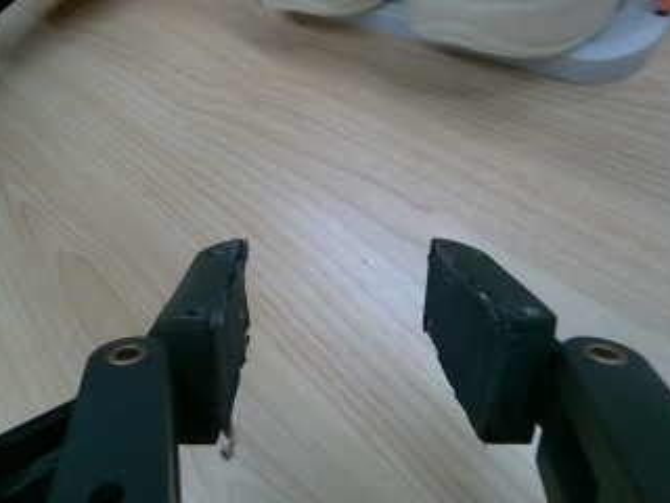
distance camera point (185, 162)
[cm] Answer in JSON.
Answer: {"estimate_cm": 24.4}
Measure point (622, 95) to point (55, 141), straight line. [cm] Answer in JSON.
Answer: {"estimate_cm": 31.6}
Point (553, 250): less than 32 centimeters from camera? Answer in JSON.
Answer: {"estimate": true}
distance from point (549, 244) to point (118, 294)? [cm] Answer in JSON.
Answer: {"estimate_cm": 18.9}
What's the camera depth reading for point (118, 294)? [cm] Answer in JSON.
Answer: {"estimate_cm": 21.3}
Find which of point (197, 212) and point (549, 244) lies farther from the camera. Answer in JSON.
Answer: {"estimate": "point (197, 212)"}
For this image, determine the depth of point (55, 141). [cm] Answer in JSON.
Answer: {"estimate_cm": 28.7}
